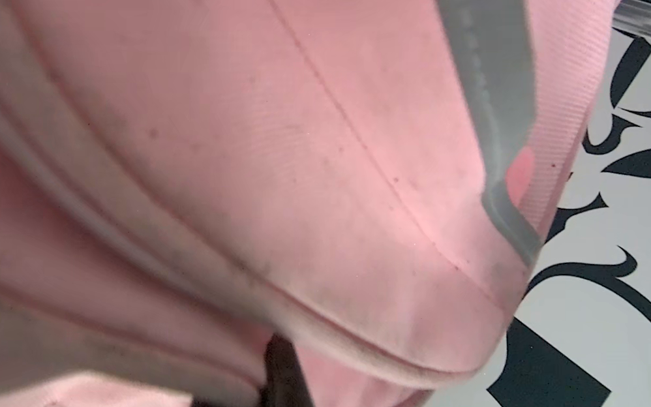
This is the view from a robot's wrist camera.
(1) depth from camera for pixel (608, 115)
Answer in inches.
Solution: 29.8in
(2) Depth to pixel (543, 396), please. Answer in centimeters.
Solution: 73.7cm
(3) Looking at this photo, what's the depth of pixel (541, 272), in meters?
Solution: 0.757m
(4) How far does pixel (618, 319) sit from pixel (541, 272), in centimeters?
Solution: 9.7cm
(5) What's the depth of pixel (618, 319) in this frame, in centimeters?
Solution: 72.2cm
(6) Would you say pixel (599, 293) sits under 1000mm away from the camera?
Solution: yep
